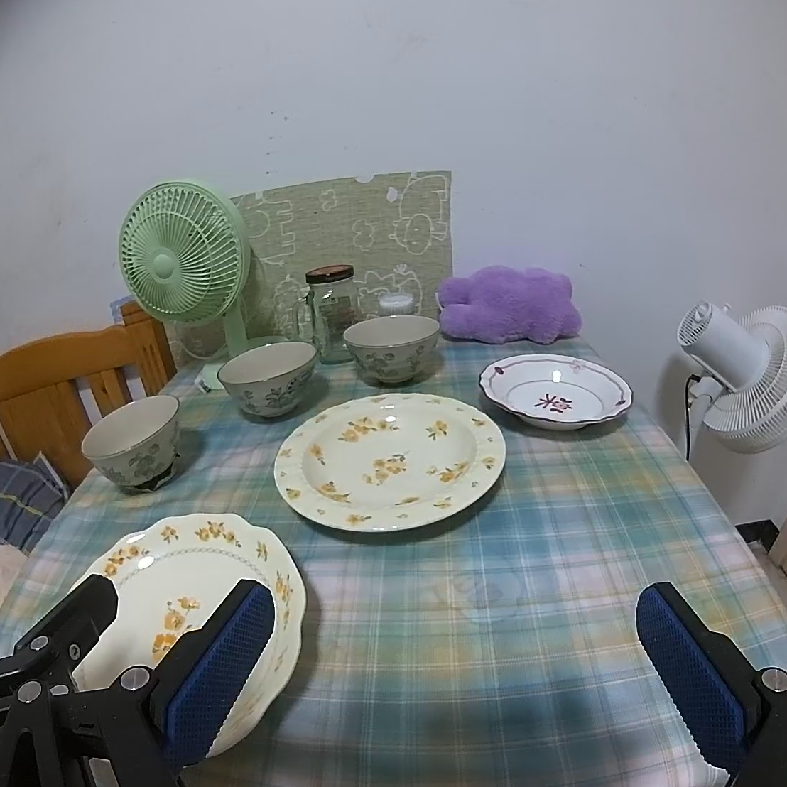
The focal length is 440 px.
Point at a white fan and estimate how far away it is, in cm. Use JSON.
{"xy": [749, 375], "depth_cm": 60.6}
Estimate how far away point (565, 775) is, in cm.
18.3
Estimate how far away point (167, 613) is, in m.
0.262
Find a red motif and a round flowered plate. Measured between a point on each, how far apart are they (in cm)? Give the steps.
Red motif: at (556, 404), depth ≈ 49.7 cm
Round flowered plate: at (391, 460), depth ≈ 41.4 cm
Difference across the image ≈ 19.0 cm
Depth difference = 49.7 - 41.4 = 8.3 cm
Total distance = √(difference across the image² + depth difference²) = √(19.0² + 8.3²) = 20.7 cm
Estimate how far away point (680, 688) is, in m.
0.080
